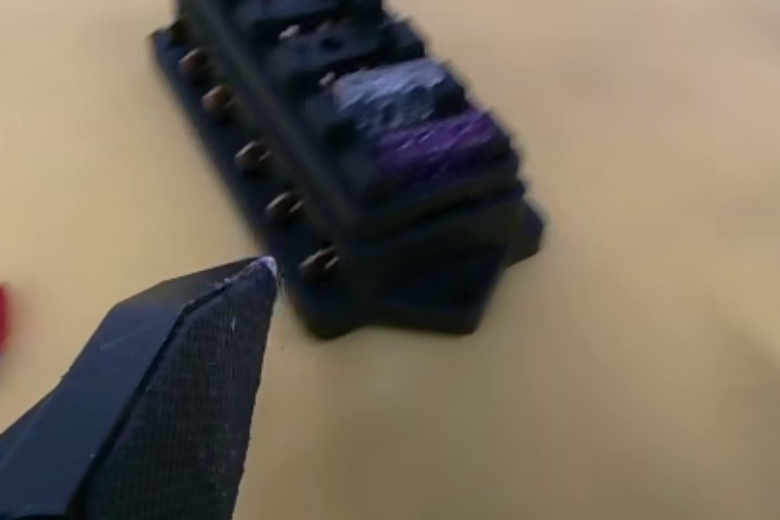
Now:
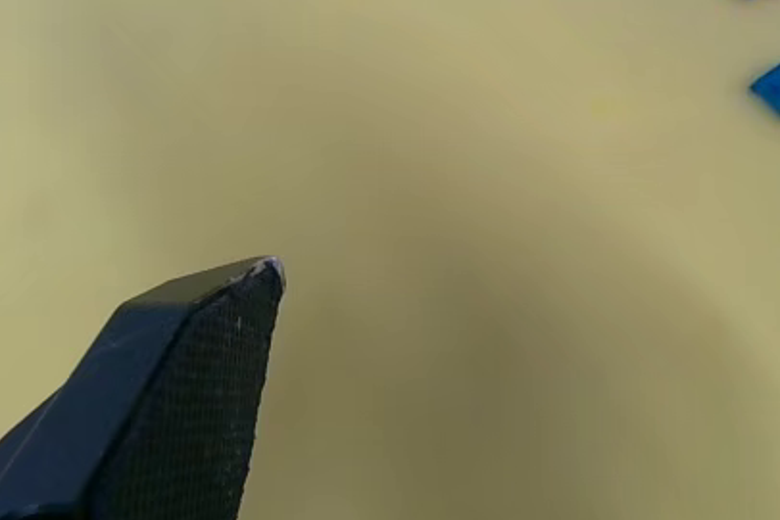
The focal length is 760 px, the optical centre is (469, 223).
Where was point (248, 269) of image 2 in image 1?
on the gripper
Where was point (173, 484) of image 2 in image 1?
on the gripper
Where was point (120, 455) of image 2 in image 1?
on the gripper
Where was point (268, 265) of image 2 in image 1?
on the gripper
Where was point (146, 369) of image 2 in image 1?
on the gripper
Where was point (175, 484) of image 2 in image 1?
on the gripper
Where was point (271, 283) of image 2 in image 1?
on the gripper
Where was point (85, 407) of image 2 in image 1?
on the gripper
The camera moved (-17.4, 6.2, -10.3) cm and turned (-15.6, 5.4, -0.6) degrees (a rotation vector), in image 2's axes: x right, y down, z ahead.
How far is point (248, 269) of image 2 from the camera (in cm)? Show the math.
In image 1: it moves with the camera, so can't triangulate
Depth by eye ≈ 9.1 cm
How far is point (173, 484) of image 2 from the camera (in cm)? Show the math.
In image 1: it moves with the camera, so can't triangulate
Depth by eye ≈ 6.8 cm
